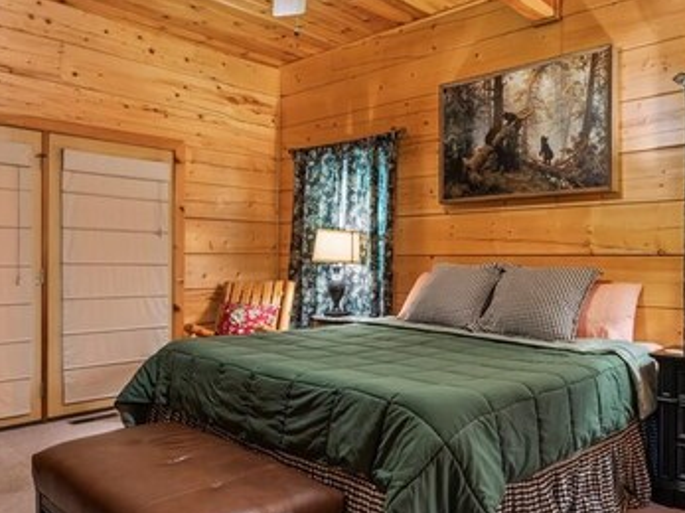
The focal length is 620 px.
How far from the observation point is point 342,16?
437 centimetres

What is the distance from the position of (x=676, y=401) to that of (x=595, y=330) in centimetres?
57

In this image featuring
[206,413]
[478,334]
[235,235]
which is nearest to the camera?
[206,413]

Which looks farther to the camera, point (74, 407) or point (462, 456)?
point (74, 407)

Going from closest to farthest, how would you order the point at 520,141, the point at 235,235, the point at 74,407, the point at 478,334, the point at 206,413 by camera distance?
1. the point at 206,413
2. the point at 478,334
3. the point at 520,141
4. the point at 74,407
5. the point at 235,235

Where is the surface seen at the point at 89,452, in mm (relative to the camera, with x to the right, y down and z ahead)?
(-832, 659, 2209)

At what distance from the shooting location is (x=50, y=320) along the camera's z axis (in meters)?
4.38

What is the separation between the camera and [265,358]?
99.6 inches

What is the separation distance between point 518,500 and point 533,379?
0.40m

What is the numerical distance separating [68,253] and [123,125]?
98 centimetres

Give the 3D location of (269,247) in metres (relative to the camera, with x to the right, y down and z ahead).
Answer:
(-0.61, -0.08, 5.52)

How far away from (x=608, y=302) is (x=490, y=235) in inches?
38.8

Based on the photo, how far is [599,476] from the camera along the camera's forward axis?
239 cm

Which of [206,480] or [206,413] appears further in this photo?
[206,413]

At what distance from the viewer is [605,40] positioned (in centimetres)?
329

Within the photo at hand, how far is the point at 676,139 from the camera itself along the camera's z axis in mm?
2991

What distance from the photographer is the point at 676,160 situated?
2986 mm

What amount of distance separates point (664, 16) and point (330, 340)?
7.87 feet

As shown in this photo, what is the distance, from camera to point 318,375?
217 centimetres

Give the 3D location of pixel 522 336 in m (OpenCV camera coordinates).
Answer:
(0.88, 0.39, 2.94)

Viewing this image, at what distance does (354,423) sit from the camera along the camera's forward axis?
192 centimetres

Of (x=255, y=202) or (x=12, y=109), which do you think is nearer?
(x=12, y=109)

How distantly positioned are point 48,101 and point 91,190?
0.62 m
